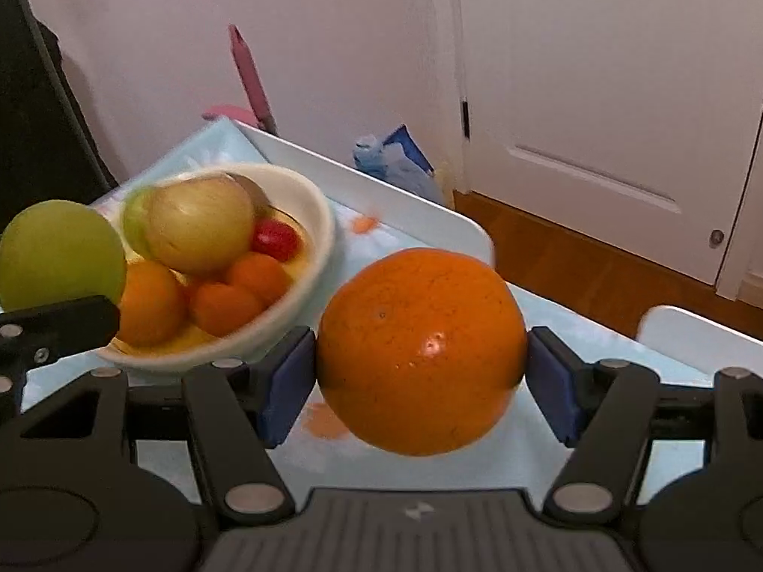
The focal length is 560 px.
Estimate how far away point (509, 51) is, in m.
1.308
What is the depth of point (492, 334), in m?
0.124
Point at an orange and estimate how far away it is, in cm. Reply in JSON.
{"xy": [423, 337], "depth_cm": 12.0}
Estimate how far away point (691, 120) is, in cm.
108.3
